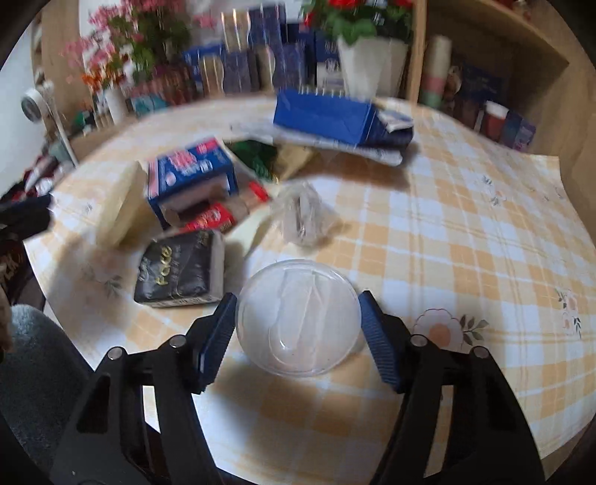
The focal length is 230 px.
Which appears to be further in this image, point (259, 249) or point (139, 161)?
point (139, 161)

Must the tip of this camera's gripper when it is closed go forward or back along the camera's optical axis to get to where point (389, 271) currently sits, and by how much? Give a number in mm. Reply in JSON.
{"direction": "forward", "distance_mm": 20}

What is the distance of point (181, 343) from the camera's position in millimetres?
69

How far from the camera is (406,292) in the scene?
0.450 feet

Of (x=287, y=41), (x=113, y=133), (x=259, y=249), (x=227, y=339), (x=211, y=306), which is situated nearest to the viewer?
(x=227, y=339)

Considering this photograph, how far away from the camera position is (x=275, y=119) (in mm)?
232

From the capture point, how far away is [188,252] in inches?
5.10

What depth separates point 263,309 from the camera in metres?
0.130

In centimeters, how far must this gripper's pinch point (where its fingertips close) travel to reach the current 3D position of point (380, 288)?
5.4

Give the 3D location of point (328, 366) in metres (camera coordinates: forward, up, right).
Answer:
(0.108, -0.067, 0.016)

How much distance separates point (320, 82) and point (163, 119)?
0.507 meters

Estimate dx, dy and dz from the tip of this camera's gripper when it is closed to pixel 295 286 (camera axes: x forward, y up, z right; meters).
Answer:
(0.009, 0.008, -0.003)

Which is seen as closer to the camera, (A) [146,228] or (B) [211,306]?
(B) [211,306]

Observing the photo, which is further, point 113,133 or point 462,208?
point 113,133

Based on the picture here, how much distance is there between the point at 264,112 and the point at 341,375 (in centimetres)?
43.1

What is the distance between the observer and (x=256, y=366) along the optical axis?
11.1 centimetres

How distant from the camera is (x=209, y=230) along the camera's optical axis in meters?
0.141

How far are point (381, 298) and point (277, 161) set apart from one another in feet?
0.496

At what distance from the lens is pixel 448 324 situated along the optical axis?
0.388 feet

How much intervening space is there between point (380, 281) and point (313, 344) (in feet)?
0.203

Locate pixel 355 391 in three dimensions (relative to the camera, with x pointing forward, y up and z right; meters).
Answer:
(0.099, -0.080, 0.030)

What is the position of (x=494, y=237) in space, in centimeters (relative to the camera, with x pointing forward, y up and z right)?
(16.5, 0.2, 19.3)

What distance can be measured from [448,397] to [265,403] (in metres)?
0.105

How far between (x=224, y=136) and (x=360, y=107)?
0.227m

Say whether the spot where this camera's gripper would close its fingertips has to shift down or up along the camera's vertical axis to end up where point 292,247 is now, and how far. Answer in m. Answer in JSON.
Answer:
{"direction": "up", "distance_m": 0.031}

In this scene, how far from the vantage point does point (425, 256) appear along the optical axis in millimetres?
155

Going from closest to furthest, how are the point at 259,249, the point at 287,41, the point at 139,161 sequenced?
the point at 259,249 < the point at 139,161 < the point at 287,41
